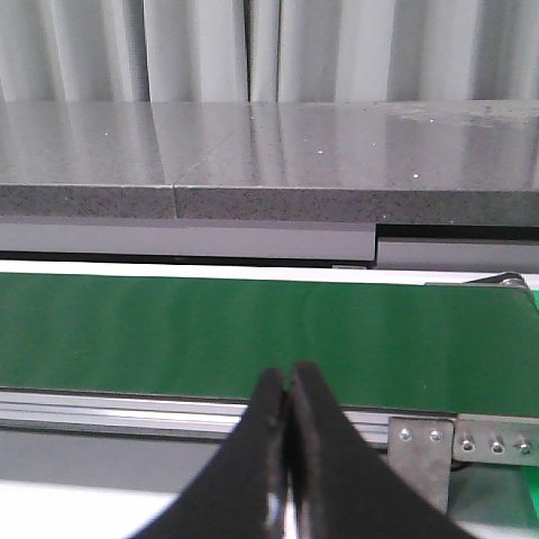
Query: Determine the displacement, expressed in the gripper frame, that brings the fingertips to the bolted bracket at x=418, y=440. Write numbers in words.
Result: seven centimetres right, thirteen centimetres down, fourteen centimetres forward
